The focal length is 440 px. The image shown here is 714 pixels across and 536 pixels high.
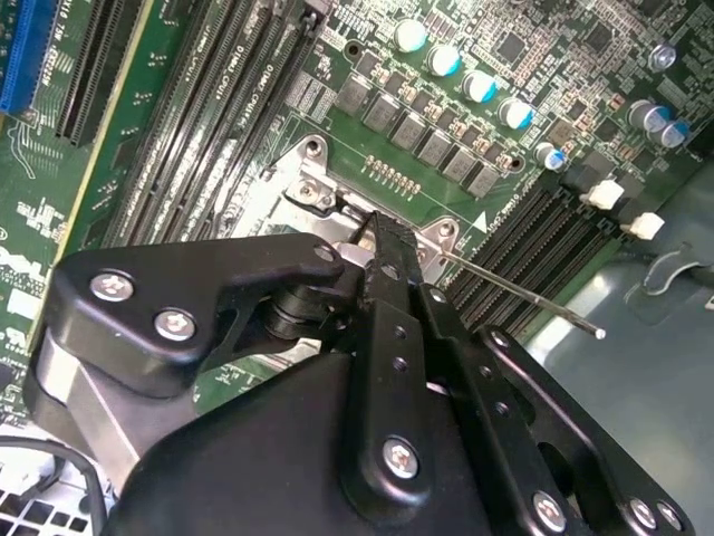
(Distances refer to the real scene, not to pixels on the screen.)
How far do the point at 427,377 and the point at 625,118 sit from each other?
0.369 feet

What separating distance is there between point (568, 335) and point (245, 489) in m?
0.160

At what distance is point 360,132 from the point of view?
0.146 metres

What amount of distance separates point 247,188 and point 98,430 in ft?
0.333

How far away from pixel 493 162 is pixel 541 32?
4.1cm

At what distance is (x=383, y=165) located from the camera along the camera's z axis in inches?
5.97

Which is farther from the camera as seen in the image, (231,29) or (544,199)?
(544,199)

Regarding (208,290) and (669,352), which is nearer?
(208,290)

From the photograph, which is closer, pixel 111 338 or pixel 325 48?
pixel 111 338

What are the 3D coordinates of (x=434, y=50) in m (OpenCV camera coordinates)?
(0.024, -0.064, 0.132)

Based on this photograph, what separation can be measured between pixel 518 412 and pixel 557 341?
109mm

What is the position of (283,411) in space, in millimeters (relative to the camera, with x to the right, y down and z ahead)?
(-11, 23, 71)

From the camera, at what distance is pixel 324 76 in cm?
13.8

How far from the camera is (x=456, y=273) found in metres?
0.172

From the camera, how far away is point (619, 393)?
148 millimetres

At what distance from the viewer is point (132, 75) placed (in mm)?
110

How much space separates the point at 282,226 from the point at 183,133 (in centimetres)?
4.4

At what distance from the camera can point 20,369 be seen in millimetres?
193

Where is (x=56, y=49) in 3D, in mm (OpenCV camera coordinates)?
(-91, -65, 132)

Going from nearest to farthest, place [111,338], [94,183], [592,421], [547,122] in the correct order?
1. [111,338]
2. [592,421]
3. [94,183]
4. [547,122]

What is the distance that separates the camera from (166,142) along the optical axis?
0.475 feet

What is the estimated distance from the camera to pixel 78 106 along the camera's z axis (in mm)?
134

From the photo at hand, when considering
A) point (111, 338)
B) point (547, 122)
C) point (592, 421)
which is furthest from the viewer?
point (547, 122)
